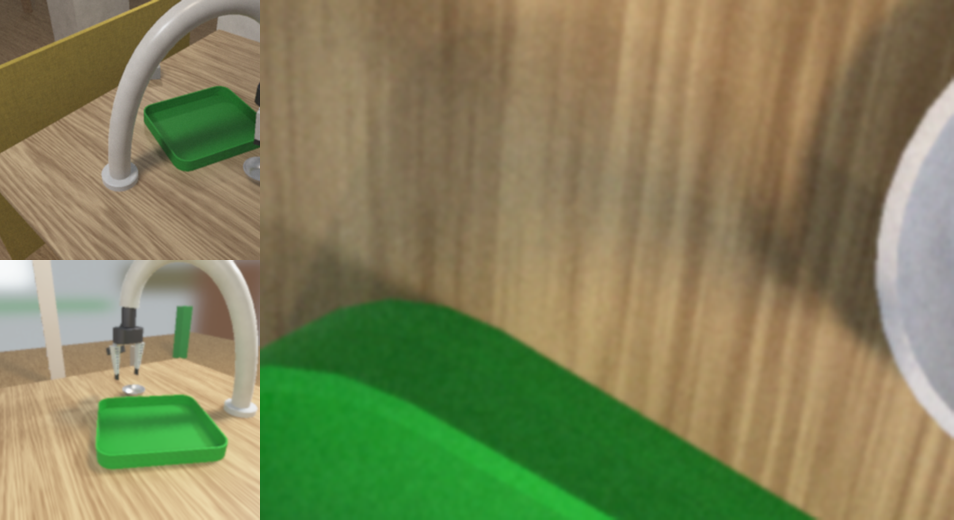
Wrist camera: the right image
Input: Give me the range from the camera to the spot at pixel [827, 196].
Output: approximately 14.4 centimeters
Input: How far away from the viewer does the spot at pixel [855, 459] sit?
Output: approximately 15.5 centimeters
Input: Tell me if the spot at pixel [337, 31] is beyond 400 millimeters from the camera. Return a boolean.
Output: false
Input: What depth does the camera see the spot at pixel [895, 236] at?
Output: approximately 11.7 centimeters
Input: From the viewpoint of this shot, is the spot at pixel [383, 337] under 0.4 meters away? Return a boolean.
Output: true
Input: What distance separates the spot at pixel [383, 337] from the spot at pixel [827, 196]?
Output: approximately 8.2 centimeters
